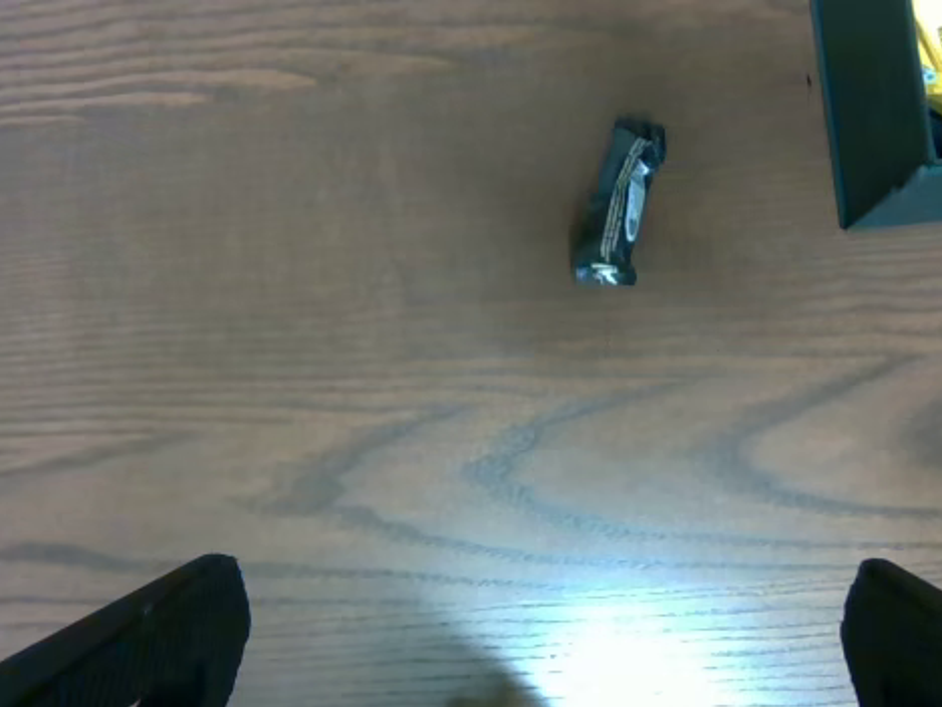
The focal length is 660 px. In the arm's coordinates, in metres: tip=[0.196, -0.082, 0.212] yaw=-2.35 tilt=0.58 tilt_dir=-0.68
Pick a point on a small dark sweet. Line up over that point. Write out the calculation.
Small dark sweet: pixel (635, 157)
Going straight down, the gripper lands at: (566, 485)
Offset right in the image ≈ 0.033 m
Offset up in the image ≈ 0.153 m
Image right, in the arm's axes = (cos(yaw), sin(yaw)) = (cos(-2.35), sin(-2.35)) = (-0.703, -0.711)
Image up, in the arm's axes = (-sin(yaw), cos(yaw)) = (0.711, -0.703)
Move = offset right × image right + offset up × image up = 0.033 × (-0.703, -0.711) + 0.153 × (0.711, -0.703) = (0.086, -0.131) m
Goal = tip + move = (0.196, -0.082) + (0.086, -0.131) = (0.282, -0.213) m
Distance to move = √(0.086² + (-0.131)²) = 0.157 m
Lined up before the move (within 0.02 m)? 0.157 ≥ 0.02, so no
